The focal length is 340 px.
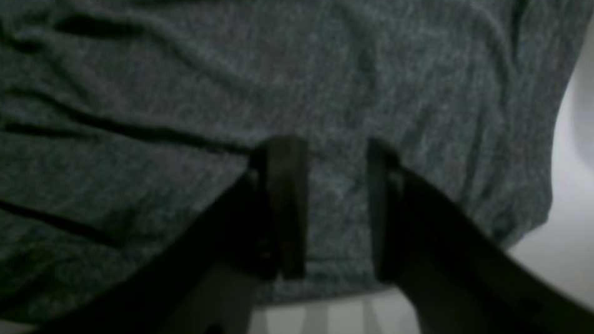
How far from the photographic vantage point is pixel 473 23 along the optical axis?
208 millimetres

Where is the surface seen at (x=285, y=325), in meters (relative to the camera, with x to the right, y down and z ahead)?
(-0.006, 0.084, 0.178)

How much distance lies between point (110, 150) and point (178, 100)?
0.044m

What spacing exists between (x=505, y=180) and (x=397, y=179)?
135 mm

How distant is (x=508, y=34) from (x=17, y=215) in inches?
11.76

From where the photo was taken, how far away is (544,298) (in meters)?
0.050

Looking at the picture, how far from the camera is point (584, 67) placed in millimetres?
201

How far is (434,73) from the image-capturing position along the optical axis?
0.202 metres

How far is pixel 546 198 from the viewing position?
0.179 m

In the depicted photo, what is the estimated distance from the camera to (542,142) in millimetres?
188

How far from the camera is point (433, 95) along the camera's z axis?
0.200 meters

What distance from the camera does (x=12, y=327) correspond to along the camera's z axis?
7.37 inches

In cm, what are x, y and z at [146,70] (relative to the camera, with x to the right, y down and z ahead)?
(-8.4, -5.4, 20.8)

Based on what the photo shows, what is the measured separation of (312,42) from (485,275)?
0.180m

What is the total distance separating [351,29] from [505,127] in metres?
0.109

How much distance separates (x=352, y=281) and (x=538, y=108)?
0.152 meters

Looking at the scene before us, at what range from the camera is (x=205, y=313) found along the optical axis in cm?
6.7

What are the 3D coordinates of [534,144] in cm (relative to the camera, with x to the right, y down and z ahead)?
(14.0, -1.4, 18.8)
